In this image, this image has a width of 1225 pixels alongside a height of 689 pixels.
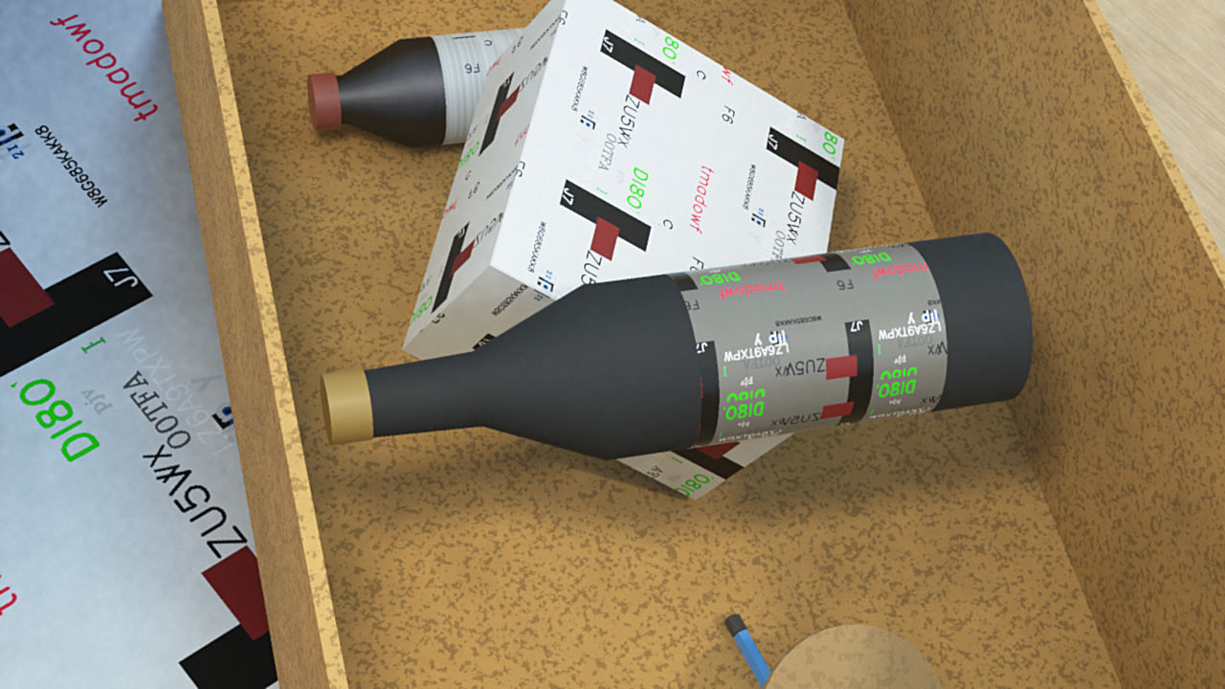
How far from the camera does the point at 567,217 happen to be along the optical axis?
0.939 meters

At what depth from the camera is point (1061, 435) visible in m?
1.027

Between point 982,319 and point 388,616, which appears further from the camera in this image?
point 388,616

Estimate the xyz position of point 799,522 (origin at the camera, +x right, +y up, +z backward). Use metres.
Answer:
(0.093, -0.088, -1.027)

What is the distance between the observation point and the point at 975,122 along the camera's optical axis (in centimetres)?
107.7

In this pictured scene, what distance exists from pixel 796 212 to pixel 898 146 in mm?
175

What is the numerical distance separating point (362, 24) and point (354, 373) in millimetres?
373

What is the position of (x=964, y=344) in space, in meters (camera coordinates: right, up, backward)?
(0.150, 0.000, -0.886)

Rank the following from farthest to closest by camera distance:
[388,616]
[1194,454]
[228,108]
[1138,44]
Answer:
1. [1138,44]
2. [388,616]
3. [1194,454]
4. [228,108]

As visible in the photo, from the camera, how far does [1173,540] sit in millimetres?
932

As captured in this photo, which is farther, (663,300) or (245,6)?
(245,6)

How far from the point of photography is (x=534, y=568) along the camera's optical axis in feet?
3.255

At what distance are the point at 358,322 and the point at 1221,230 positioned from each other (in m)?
1.595

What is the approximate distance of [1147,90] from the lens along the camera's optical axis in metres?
2.522

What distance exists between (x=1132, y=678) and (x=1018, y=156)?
0.261 metres

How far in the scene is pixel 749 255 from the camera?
0.991 m

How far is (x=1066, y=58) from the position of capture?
0.973 metres
